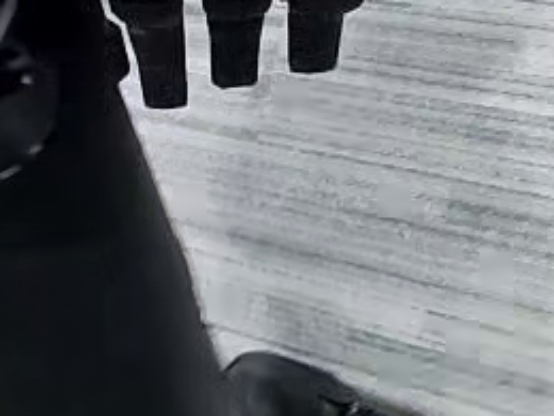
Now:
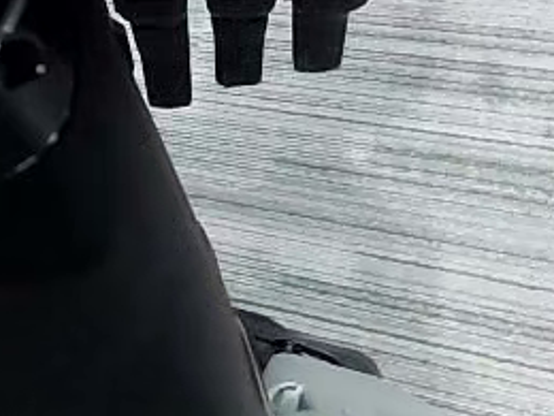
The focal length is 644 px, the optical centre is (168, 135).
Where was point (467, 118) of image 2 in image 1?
[551, 178]
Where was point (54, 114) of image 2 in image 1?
on the gripper
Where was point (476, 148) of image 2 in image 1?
out of view
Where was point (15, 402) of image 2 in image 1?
on the gripper
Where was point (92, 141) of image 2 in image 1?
on the gripper
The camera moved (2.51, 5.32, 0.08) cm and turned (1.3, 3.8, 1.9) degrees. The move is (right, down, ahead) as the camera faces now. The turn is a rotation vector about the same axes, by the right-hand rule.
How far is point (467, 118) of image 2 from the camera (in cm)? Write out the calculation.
In image 1: (551, 178)
Lens distortion: small
With the camera's turn undone = (551, 178) rotated by (-1.3, -3.8, -1.9) degrees = (497, 179)
Shift in y = 179 − 118 = 61 px
Pixels from centre = 179 − 135 = 44 px
Depth = (focal length × move down − pixels from centre × move ahead) ÷ shift = (644 × 5.32 − 44 × 0.08) ÷ 61 = (3426.08 − 3.52) ÷ 61 = 3422.56 ÷ 61 = 56.1 cm
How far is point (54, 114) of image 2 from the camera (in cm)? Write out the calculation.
In image 1: it moves with the camera, so can't triangulate
Estimated depth ≈ 6.4 cm
